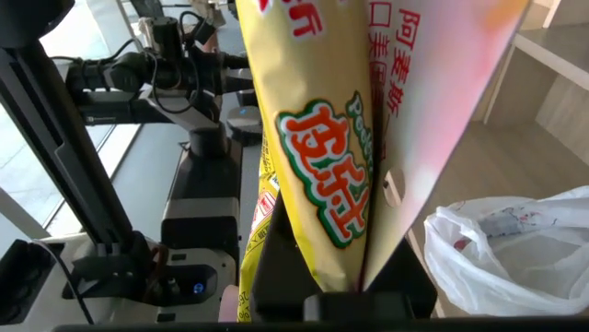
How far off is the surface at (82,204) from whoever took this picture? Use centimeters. About 35.0 cm
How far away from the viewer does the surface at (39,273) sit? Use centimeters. About 46.4 cm
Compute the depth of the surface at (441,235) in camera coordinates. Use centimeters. About 52.8 cm
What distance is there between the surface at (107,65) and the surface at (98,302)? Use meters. About 0.429 m
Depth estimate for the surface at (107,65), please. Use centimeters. About 58.2 cm
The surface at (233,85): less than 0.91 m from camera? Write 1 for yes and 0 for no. 1
